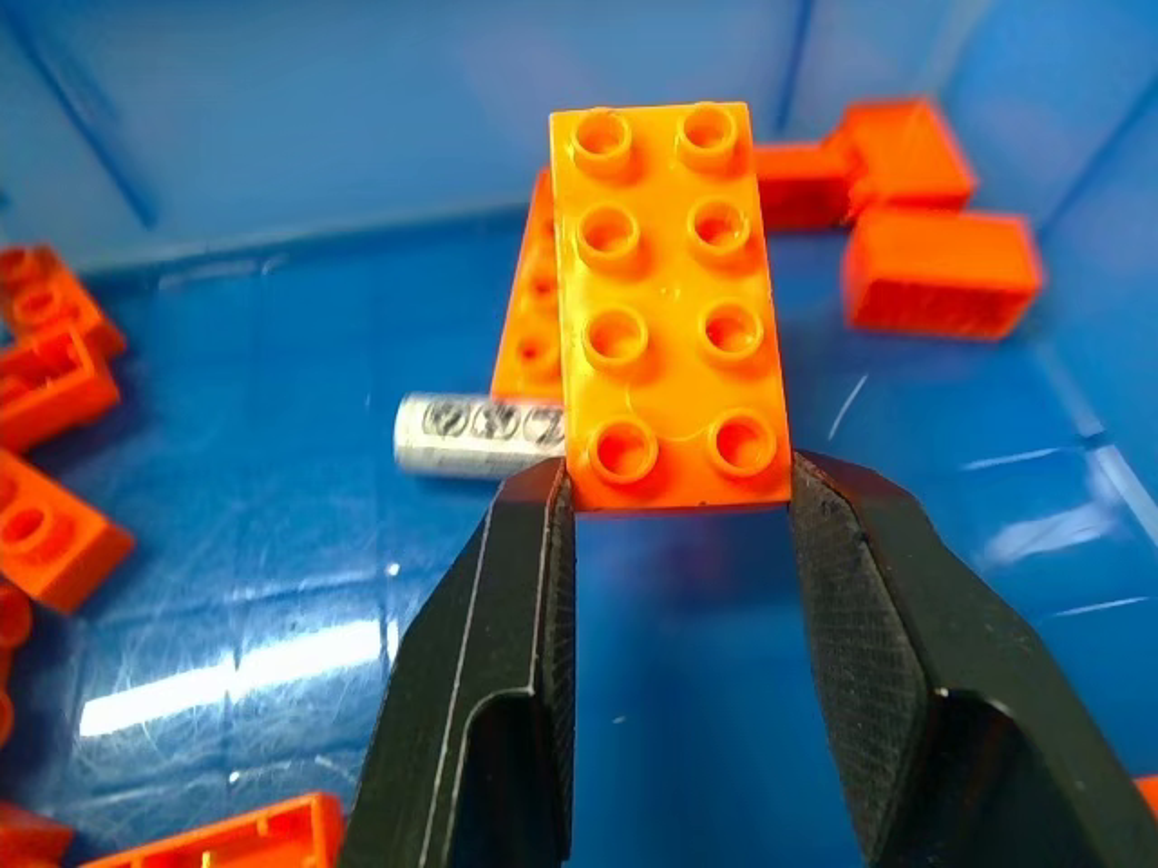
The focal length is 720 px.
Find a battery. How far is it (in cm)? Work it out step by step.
Location: (447, 434)
Edges: (477, 478), (481, 397)
Apparent size = √((481 − 477)² + (478 − 397)²) = 81 px
True size ≈ 1.6 cm
Depth = focal length × true size / apparent size = 720 × 1.6 / 81 = 14.2 cm
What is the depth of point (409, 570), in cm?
13.5
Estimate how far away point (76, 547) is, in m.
0.128
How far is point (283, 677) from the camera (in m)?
0.126
